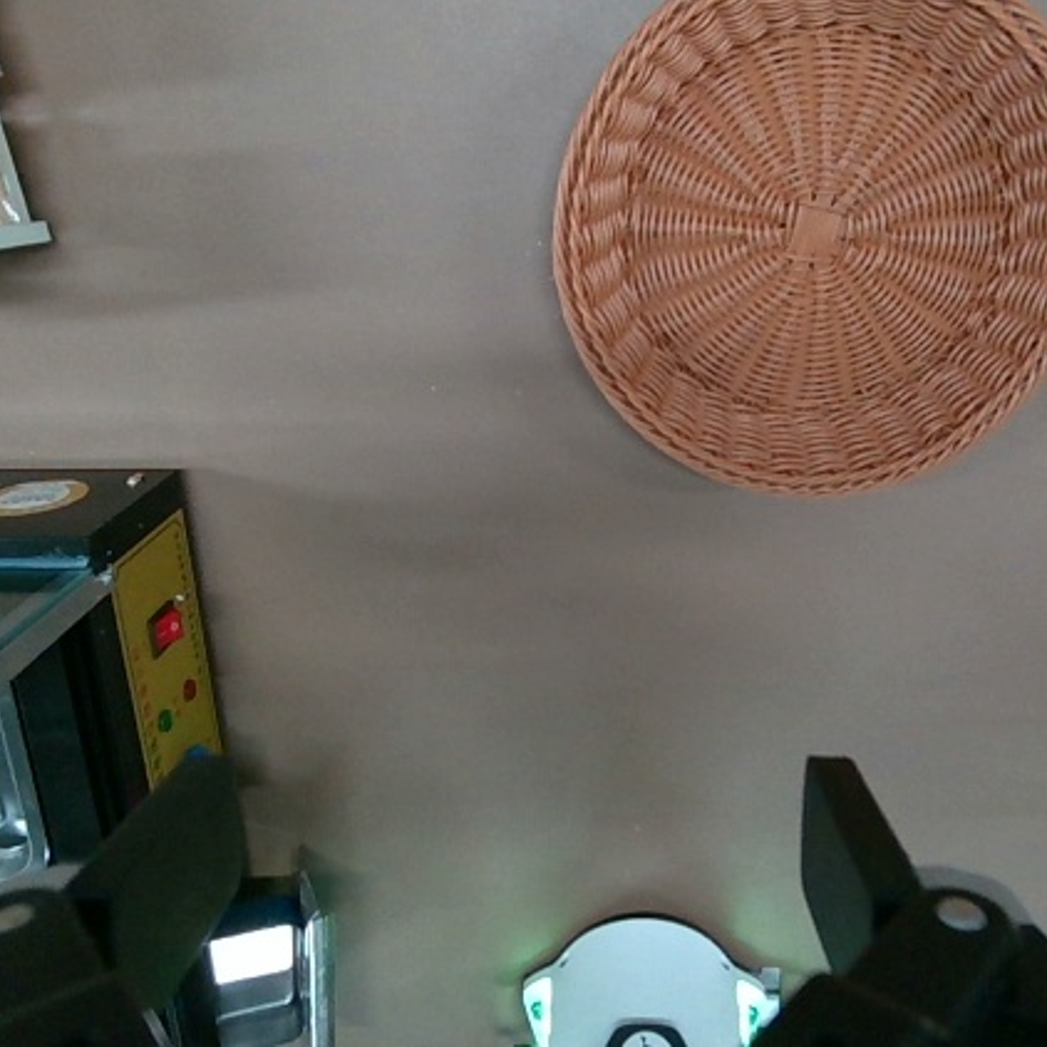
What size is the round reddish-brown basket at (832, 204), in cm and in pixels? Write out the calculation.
True span ≈ 29.2 cm
Edge pixels: (627, 418), (1034, 11)
Span in pixels = √((1034 - 627)² + (418 - 11)²) = 576 px
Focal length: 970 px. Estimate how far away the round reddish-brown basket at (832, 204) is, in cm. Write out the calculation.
Distance from the camera = focal length × true span / span in pixels = 970 × 29.2 / 576 = 49.2 cm
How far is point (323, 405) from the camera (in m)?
0.612
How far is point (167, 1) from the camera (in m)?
0.539
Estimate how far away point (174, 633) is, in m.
0.605
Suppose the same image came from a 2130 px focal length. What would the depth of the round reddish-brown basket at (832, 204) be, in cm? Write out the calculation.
Distance from the camera = focal length × true span / span in pixels = 2130 × 29.2 / 576 = 108.0 cm
